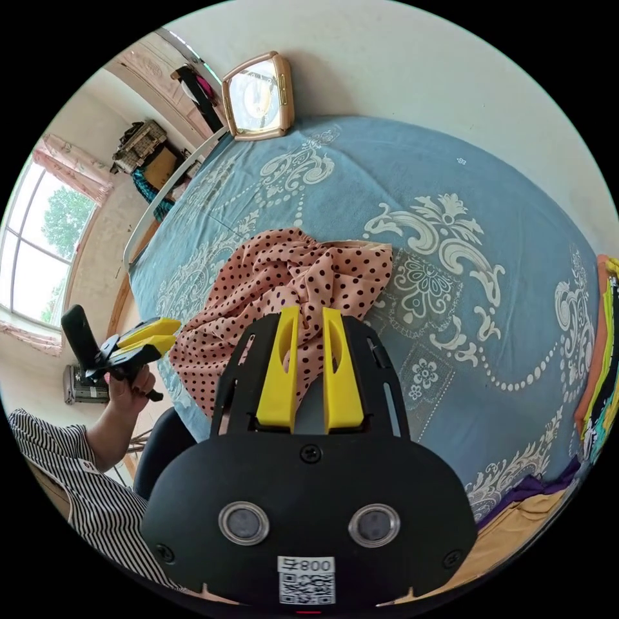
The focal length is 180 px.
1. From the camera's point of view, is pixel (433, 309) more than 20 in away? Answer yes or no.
no
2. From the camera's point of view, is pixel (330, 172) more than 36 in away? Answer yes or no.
no
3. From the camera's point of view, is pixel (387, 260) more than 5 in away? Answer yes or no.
yes
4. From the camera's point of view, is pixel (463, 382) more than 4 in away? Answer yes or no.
yes
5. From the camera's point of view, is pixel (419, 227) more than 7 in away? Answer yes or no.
yes
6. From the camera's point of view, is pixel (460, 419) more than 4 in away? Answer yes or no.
yes
